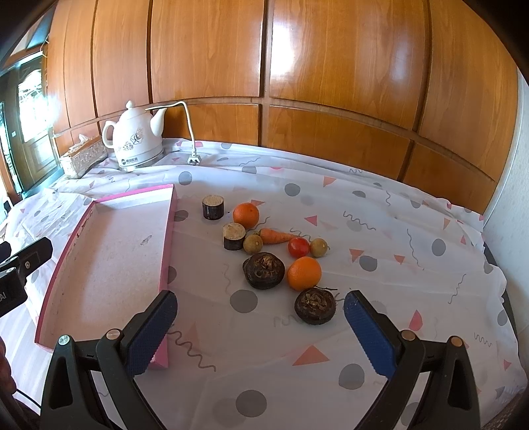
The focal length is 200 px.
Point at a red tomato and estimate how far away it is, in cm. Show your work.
Pixel: (298, 247)
Opposite edges: (288, 249), (309, 245)
Apparent size = √((309 - 288)² + (249 - 245)²) = 21 px
Physical size ≈ 2.9 cm
Distance = focal length · physical size / apparent size = 200 · 2.9 / 21 = 27.6 cm
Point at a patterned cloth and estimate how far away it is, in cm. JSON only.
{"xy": [247, 365], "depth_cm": 16.1}
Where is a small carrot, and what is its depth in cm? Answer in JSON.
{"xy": [270, 236], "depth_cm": 28.2}
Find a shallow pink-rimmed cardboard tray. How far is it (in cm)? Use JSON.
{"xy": [112, 265], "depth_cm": 23.0}
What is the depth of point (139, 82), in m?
0.45
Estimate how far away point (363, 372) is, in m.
0.15
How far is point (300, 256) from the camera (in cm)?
26.4
